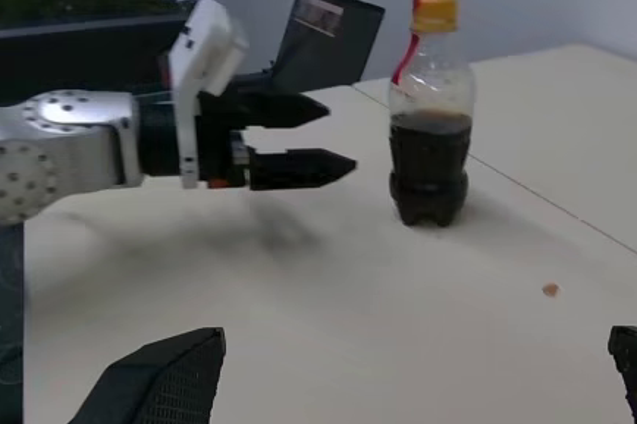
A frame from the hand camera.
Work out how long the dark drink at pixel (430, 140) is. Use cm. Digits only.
8.2

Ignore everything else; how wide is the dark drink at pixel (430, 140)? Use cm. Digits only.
5.0

